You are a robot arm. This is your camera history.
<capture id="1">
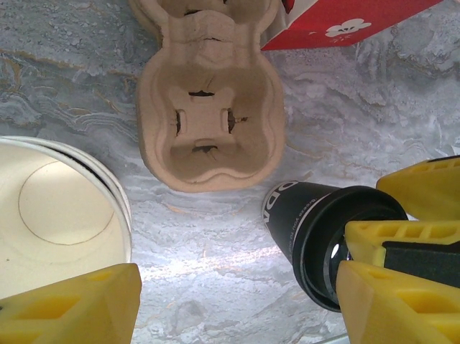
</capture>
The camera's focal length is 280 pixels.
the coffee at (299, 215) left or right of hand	Right
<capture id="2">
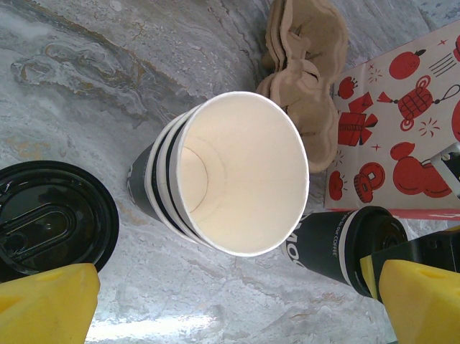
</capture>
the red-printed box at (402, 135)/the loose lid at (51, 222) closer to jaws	The loose lid
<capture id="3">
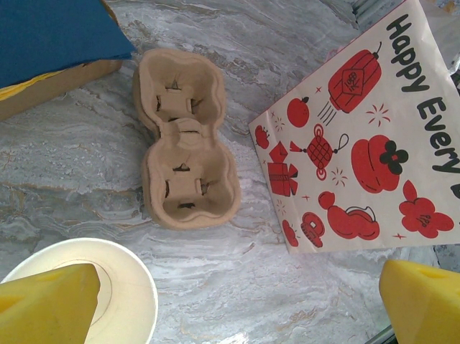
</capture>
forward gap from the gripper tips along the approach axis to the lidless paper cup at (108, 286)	12 cm
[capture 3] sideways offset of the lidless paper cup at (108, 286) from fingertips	Left by 12 cm
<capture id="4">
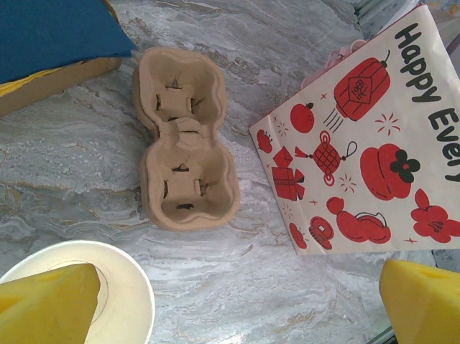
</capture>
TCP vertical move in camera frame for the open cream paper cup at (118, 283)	Down
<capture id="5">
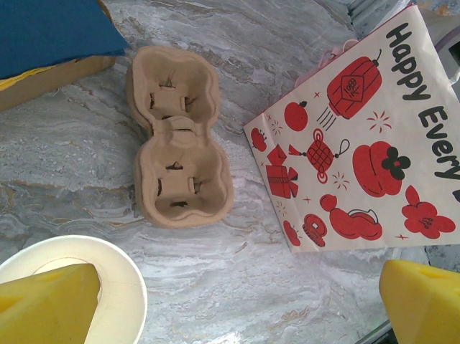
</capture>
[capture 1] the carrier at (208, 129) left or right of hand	Left
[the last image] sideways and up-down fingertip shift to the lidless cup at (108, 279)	Left by 11 cm, down by 12 cm
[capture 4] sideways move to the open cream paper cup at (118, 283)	Left by 9 cm
